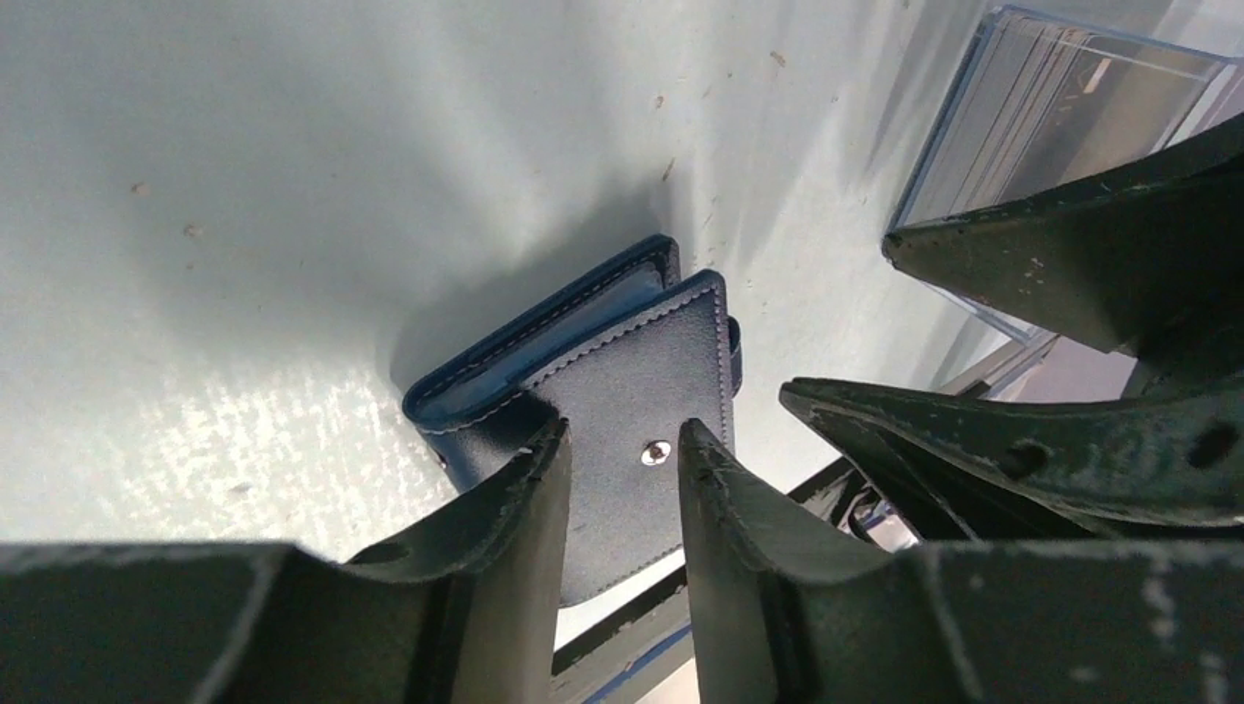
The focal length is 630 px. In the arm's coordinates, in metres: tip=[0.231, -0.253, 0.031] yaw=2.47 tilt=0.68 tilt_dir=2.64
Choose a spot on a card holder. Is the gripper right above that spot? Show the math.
Card holder: pixel (615, 358)
Going straight down, the gripper lands at: (597, 412)
Gap right in the picture ≈ 0.006 m
Gap up in the picture ≈ 0.014 m
Picture right, in the arm's axes = (cos(yaw), sin(yaw)) = (cos(2.47), sin(2.47)) = (-0.783, 0.622)
Picture up, in the arm's axes = (-sin(yaw), cos(yaw)) = (-0.622, -0.783)
Move = gap right × picture right + gap up × picture up = 0.006 × (-0.783, 0.622) + 0.014 × (-0.622, -0.783) = (-0.013, -0.007) m
Target = tip + move = (0.231, -0.253) + (-0.013, -0.007) = (0.218, -0.260) m
Length of the move = √((-0.013)² + (-0.007)²) = 0.015 m
Lined up (within 0.02 m)? 0.015 < 0.02, so yes
